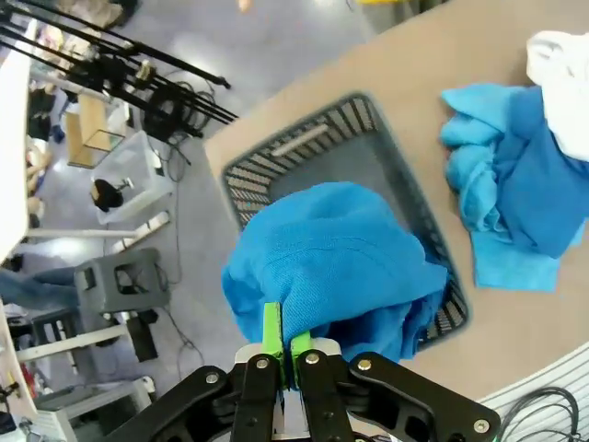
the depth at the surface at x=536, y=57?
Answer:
32 cm
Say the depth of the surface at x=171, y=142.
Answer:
176 cm
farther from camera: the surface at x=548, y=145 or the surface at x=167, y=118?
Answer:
the surface at x=167, y=118
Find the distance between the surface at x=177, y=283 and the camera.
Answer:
172 cm
